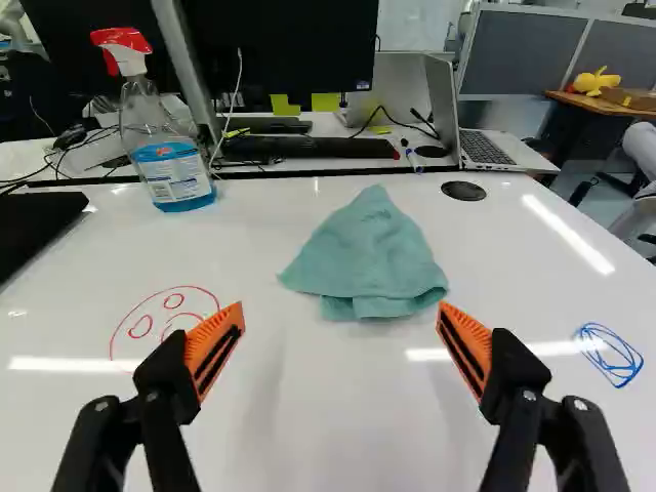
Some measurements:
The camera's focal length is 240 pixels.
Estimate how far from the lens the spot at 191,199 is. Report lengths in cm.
45.7 centimeters
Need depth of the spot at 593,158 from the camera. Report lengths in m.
2.207 meters
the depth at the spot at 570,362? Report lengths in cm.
24.5 centimeters
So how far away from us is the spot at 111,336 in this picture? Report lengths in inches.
10.5 inches
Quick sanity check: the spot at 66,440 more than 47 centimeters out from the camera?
nope
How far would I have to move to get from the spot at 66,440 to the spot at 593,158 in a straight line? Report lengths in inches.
136.3 inches
